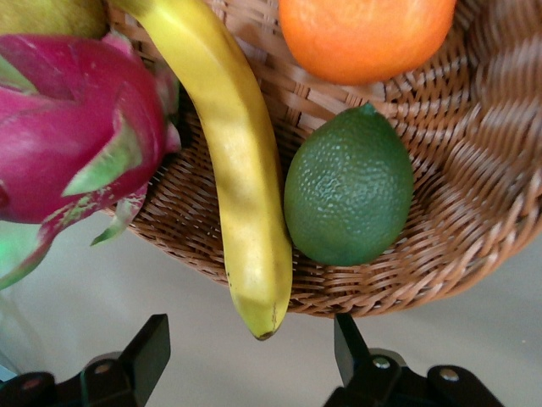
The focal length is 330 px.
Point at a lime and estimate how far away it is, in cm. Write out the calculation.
Pixel: (348, 197)
Opposite edges: (289, 231), (408, 152)
Size in pixels = sqrt((408 - 289)^2 + (231 - 152)^2) = 143 px
Physical size ≈ 7.1 cm
Depth = focal length * physical size / size in pixels = 330 * 7.1 / 143 = 16.4 cm
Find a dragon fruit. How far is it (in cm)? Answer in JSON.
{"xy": [68, 127], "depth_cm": 14.4}
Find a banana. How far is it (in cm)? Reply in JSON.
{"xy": [241, 170], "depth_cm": 17.8}
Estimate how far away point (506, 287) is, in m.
0.215
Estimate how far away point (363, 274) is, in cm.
18.8
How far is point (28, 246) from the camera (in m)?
0.155
